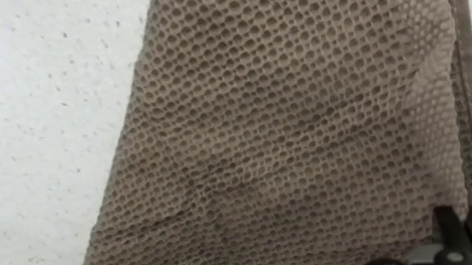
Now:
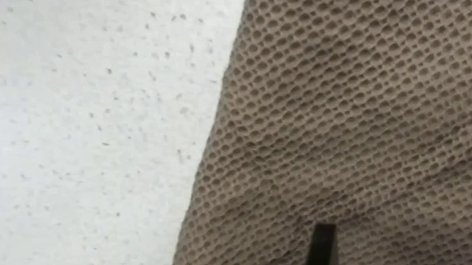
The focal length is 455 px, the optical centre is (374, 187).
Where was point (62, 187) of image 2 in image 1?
[26, 141]
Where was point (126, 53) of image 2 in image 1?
[79, 19]
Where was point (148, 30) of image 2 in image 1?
out of view
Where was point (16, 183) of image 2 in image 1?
out of view
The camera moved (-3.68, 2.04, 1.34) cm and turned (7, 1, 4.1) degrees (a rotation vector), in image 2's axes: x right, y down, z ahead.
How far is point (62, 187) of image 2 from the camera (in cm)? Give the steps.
In image 1: (26, 141)
Lens distortion: small
With the camera's turn undone = (26, 141) rotated by (-7, -1, -4.1) degrees = (13, 222)
Parallax in x = 13 − 62 = -49 px
Pixels from centre = 13 − 374 = -361 px
Depth = (focal length × move right − pixels from centre × move ahead) / parallax = (455 × (-3.68) − (-361) × 1.34) / (-49) = (-1674.4 − (-483.74)) / (-49) = -1190.66 / (-49) = 24.3 cm
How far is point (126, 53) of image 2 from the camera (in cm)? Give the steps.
In image 1: (79, 19)
Lens distortion: small
With the camera's turn undone = (79, 19) rotated by (-7, -1, -4.1) degrees = (69, 99)
Parallax in x = 69 − 126 = -57 px
Pixels from centre = 69 − 374 = -305 px
Depth = (focal length × move right − pixels from centre × move ahead) / parallax = (455 × (-3.68) − (-305) × 1.34) / (-57) = (-1674.4 − (-408.7)) / (-57) = -1265.7 / (-57) = 22.2 cm
